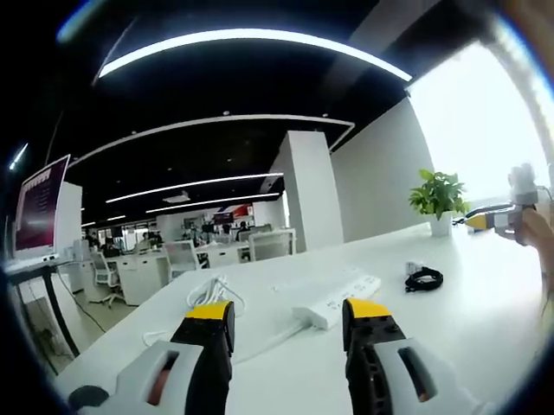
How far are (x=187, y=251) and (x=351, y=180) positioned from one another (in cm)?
319.5

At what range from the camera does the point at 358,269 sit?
55.8cm

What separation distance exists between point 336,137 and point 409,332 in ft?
12.544

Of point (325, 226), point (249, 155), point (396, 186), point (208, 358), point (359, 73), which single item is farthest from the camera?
point (249, 155)

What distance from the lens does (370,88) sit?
2018 millimetres

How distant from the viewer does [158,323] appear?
29.2 centimetres

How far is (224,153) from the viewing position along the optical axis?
138.49 inches

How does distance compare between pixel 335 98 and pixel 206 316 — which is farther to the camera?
pixel 335 98

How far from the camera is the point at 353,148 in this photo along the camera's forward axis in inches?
127.94

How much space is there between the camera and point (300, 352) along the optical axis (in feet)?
0.694

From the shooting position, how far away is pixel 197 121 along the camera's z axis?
227.4 centimetres

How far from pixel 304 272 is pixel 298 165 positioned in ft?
8.475

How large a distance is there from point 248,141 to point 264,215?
8.034 ft

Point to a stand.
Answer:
(58, 309)

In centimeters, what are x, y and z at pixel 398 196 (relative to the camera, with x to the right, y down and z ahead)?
(176.0, -33.9, 244.4)

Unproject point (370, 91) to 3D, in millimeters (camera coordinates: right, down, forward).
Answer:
(1308, -1950, 2071)

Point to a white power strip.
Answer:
(339, 298)

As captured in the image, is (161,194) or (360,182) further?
(161,194)

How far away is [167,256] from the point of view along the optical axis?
2.021m

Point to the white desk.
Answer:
(485, 303)
